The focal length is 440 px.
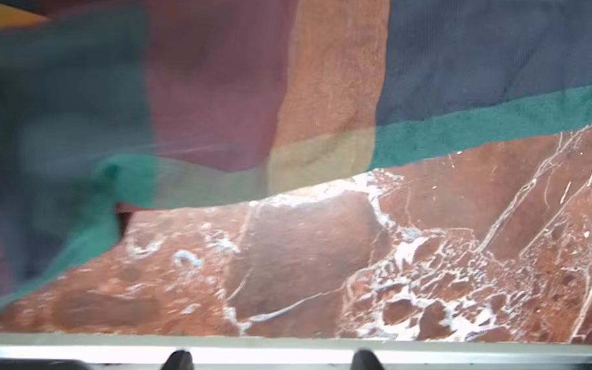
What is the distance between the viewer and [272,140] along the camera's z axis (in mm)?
181

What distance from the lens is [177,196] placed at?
0.612 feet

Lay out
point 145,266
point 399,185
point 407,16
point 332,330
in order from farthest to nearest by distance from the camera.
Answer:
point 332,330 > point 399,185 > point 145,266 > point 407,16

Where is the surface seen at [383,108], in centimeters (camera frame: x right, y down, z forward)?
(3.7, -3.2, 19.1)

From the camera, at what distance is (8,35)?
0.458 feet

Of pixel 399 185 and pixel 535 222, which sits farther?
pixel 535 222

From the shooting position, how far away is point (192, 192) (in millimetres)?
187

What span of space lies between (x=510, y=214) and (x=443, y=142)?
0.351 feet

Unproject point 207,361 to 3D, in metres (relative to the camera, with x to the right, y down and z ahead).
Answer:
(-0.052, 0.093, 0.269)

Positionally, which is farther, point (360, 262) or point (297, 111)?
point (360, 262)

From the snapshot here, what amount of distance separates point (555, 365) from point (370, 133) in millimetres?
318

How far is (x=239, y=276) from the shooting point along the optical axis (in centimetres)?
24.8

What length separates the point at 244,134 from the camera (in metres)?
0.173

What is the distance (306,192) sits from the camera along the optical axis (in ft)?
0.772

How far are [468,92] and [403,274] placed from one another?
0.416ft

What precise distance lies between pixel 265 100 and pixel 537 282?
0.272 meters

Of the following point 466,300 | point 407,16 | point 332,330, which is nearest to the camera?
point 407,16

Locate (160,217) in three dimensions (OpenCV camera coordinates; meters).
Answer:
(-0.066, 0.013, 0.214)

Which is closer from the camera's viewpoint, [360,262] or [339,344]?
[360,262]

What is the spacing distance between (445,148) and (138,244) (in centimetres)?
15.8

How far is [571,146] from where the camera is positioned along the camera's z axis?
28.8 cm

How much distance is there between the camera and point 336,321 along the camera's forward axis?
0.290m

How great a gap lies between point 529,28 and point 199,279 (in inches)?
7.76
